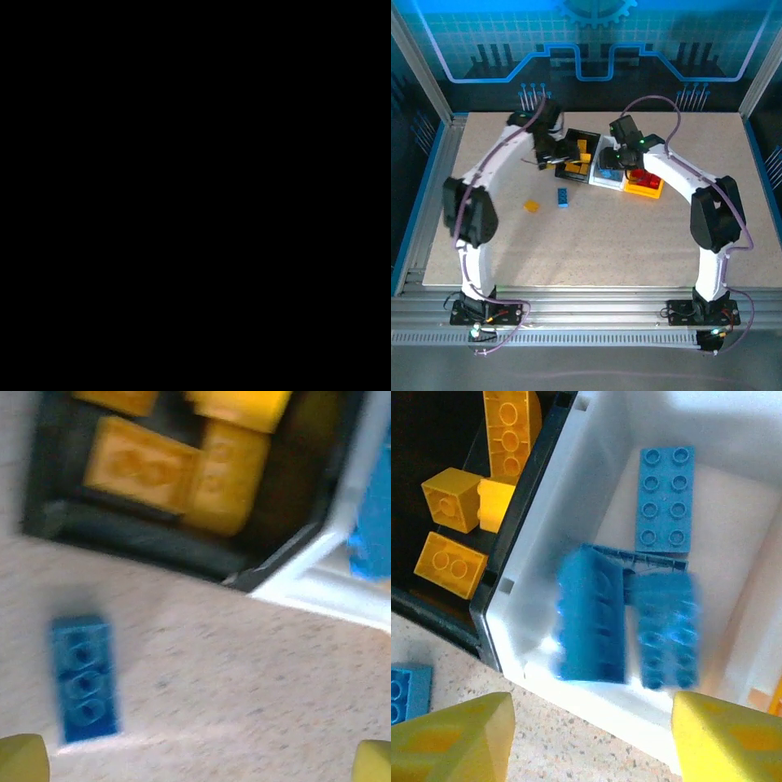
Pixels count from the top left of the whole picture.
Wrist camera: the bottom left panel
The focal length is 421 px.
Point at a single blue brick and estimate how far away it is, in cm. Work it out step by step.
Location: (84, 677)
Edges: (77, 615), (93, 739)
Size in pixels = √((93 − 77)² + (739 − 615)²) = 125 px
Real size ≈ 6.7 cm
Distance from the camera = focal length × real size / size in pixels = 421 × 6.7 / 125 = 22.6 cm
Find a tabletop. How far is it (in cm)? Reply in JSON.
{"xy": [280, 705], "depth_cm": 28.7}
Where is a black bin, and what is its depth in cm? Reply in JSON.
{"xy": [55, 522], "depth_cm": 17.6}
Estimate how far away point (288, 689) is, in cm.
28.6
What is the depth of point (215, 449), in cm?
21.0
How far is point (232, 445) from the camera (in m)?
0.212
